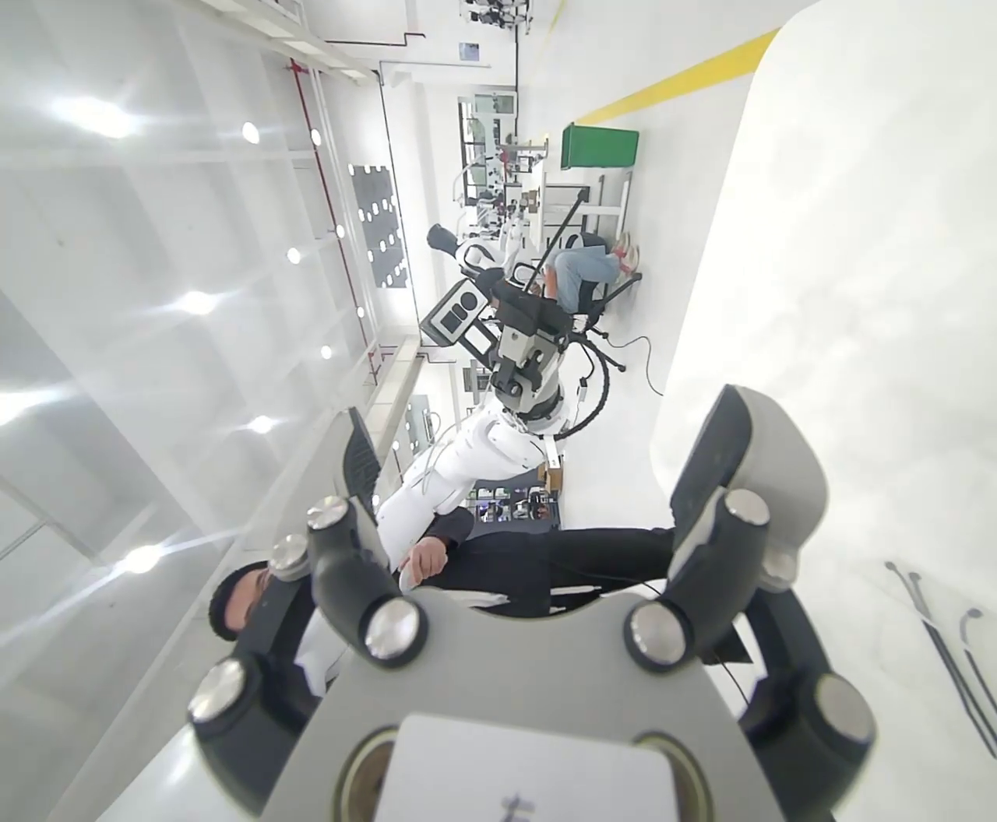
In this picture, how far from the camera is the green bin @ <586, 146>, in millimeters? About 2219 mm
